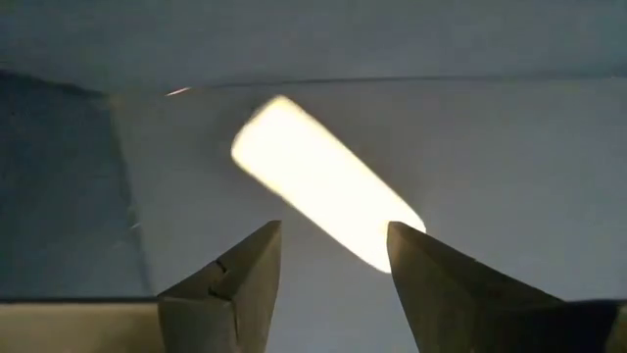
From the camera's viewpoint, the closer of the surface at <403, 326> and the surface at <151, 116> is the surface at <151, 116>.
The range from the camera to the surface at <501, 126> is 12.9cm.
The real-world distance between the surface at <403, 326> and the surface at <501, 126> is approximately 10.3cm.
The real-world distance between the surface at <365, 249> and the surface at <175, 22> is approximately 10.4cm.
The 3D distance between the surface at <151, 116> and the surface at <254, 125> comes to 3.9cm.
